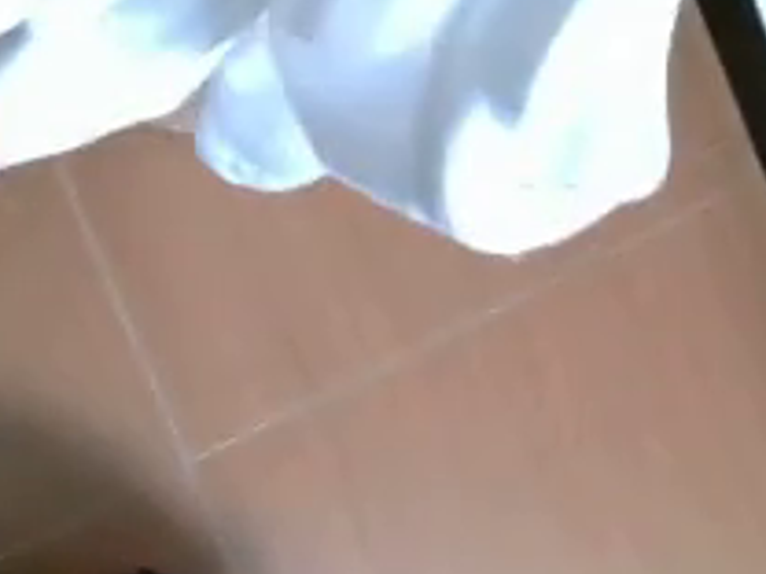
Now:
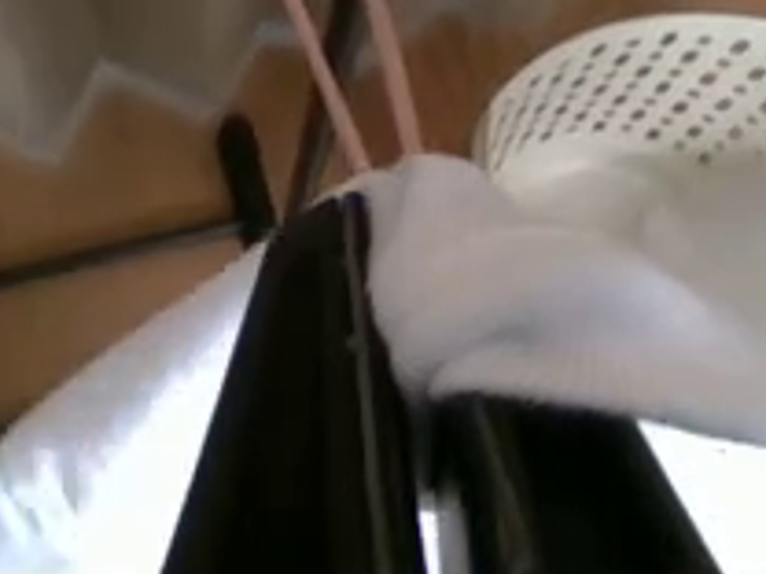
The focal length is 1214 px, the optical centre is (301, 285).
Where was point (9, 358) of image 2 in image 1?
out of view
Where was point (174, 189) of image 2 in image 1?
out of view
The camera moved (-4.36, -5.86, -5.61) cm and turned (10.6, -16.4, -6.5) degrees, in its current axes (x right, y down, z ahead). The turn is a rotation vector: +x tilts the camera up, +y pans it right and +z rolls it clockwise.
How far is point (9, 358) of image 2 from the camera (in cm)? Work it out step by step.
In image 1: out of view, so can't triangulate
Depth by eye: about 129.0 cm
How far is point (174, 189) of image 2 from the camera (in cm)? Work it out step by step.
In image 1: out of view, so can't triangulate
Depth by eye: about 137.4 cm
